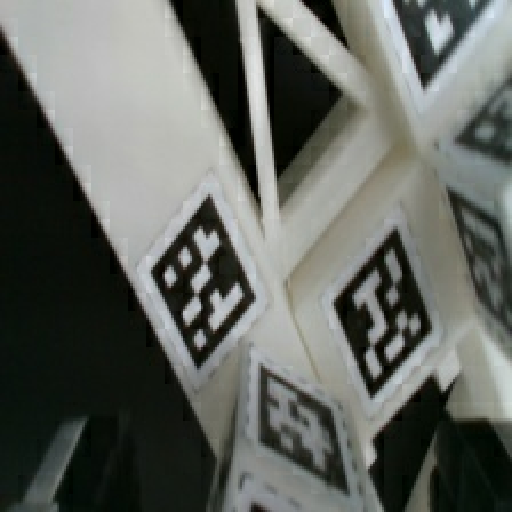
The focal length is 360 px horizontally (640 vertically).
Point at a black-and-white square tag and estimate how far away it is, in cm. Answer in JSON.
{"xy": [202, 280], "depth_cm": 9.7}
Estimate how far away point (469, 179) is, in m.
0.077
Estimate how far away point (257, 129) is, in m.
0.100
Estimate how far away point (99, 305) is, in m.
0.181
